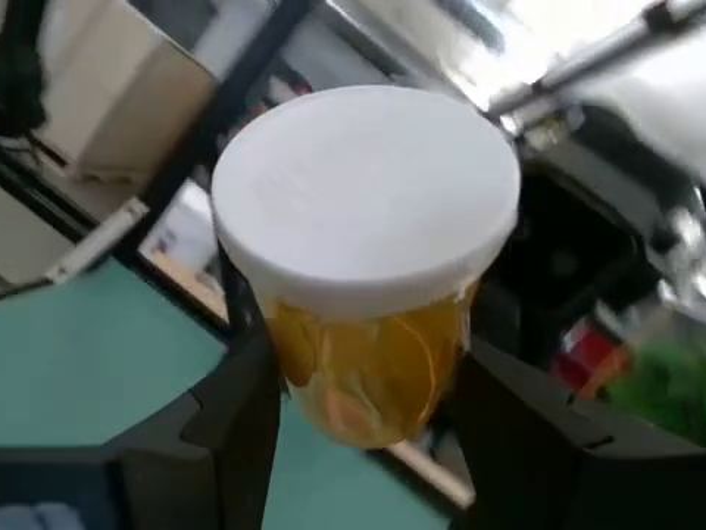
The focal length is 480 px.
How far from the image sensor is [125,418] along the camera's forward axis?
1.341 ft

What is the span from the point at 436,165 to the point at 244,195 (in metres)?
0.03

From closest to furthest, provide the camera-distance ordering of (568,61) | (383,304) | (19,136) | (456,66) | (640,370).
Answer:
1. (383,304)
2. (640,370)
3. (19,136)
4. (568,61)
5. (456,66)

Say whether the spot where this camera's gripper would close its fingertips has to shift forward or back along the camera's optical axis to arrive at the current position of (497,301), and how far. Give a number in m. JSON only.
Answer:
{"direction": "forward", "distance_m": 0.071}

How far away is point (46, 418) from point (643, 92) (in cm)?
401.1

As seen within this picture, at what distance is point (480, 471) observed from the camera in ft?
0.28

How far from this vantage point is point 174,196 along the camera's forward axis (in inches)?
23.72

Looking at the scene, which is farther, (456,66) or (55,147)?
(456,66)

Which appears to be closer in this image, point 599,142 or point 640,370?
point 599,142

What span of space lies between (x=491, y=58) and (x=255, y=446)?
13.597ft

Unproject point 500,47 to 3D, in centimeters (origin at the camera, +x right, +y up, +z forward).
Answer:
(108.1, 160.1, 359.4)

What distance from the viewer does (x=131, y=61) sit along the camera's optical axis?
2694 millimetres

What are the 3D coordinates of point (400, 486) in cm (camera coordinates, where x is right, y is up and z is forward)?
(6.5, -31.0, 66.8)

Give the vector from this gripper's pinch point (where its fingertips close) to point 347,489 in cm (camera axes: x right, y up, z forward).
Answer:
(-0.9, -25.2, 46.2)

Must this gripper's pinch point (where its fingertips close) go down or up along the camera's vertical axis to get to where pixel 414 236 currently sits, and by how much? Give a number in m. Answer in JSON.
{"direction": "up", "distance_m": 0.023}

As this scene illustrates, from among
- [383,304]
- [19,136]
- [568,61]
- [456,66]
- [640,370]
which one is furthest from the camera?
[456,66]

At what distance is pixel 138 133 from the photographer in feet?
10.27

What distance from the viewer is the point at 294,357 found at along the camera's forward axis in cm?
8.6

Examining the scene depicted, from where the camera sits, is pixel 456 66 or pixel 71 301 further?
pixel 456 66

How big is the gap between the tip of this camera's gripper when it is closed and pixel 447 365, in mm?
25

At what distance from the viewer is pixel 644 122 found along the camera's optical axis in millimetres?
3576

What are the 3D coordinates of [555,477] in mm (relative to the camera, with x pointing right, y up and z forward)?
(27, -28, 65)

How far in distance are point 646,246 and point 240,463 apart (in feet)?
0.50

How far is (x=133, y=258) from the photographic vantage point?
24.58 inches

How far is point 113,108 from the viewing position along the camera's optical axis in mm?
2745

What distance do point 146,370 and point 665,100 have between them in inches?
153.61

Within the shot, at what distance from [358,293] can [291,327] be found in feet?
0.06
